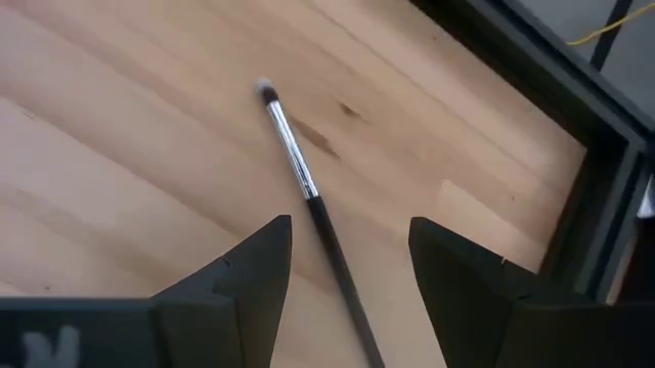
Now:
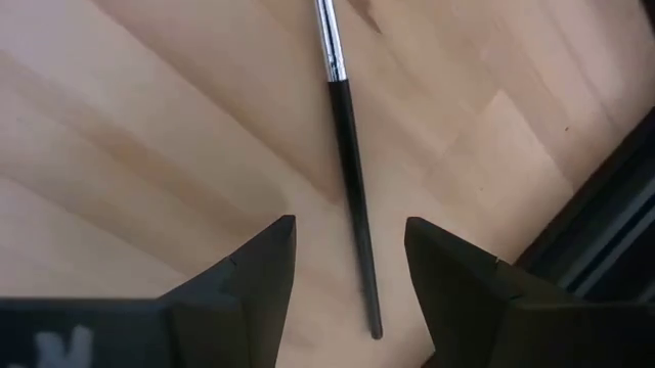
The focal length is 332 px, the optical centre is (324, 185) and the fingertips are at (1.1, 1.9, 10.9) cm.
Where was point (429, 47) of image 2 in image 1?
[379, 161]
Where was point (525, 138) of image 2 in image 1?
[479, 211]
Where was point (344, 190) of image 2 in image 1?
[334, 279]
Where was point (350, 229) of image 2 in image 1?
[342, 303]
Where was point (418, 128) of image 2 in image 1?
[385, 220]
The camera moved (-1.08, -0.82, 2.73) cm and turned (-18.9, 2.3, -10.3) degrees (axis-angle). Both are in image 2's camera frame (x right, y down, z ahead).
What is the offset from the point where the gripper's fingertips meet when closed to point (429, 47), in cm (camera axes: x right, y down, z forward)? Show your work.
Same point in image 1: (379, 161)
Lens distortion: small
With the camera's turn undone = (379, 161) rotated by (18.9, -2.3, 10.3) degrees = (383, 55)
Shift in x = 383 - 429 = -46 px
Pixels from centre = 383 - 324 = 59 px
Depth = (focal length * move right - pixels from centre * move ahead) / shift = (332 * (-1.08) - 59 * 2.73) / (-46) = (-358.56 - 161.07) / (-46) = -519.63 / (-46) = 11.3 cm
Right of the camera = (x - centre x) * depth / focal length = (429 - 324) * 11.3 / 332 = 3.6 cm
Down from the camera = (y - centre y) * depth / focal length = (47 - 185) * 11.3 / 332 = -4.7 cm
From the fingertips = (right, down, depth) - fingertips = (3.6, -4.7, 11.3) - (1.1, 1.9, 10.9) = (2.5, -6.6, 0.4) cm
Between the fingers? no
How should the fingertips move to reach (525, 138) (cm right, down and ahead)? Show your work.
Same point in image 1: (479, 211)
Lens distortion: small
With the camera's turn undone = (479, 211) rotated by (18.9, -2.3, 10.3) degrees = (468, 127)
Shift in x = 468 - 525 = -57 px
Pixels from centre = 468 - 324 = 144 px
Depth = (focal length * move right - pixels from centre * move ahead) / shift = (332 * (-1.08) - 144 * 2.73) / (-57) = (-358.56 - 393.12) / (-57) = -751.68 / (-57) = 13.2 cm
Right of the camera = (x - centre x) * depth / focal length = (525 - 324) * 13.2 / 332 = 8.0 cm
Down from the camera = (y - centre y) * depth / focal length = (138 - 185) * 13.2 / 332 = -1.9 cm
From the fingertips = (right, down, depth) - fingertips = (8.0, -1.9, 13.2) - (1.1, 1.9, 10.9) = (6.9, -3.8, 2.3) cm
Between the fingers? no
